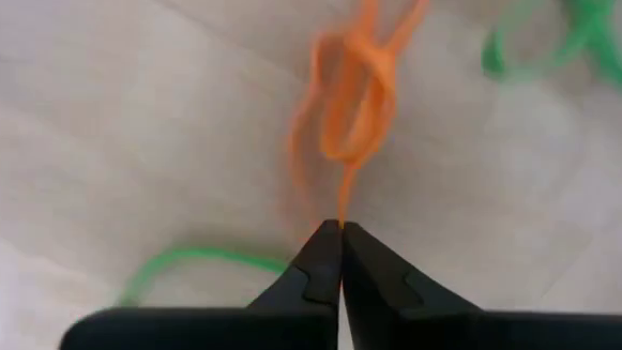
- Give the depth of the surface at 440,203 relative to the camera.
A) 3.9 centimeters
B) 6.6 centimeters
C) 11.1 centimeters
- C
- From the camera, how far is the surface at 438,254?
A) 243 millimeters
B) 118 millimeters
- B
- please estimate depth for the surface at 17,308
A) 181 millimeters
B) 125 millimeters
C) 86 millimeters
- B
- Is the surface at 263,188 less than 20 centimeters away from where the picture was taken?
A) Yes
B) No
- A
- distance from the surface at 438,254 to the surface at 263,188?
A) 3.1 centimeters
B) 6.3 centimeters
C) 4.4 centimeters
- B
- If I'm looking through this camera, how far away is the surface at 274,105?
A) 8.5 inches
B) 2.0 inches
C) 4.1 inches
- C
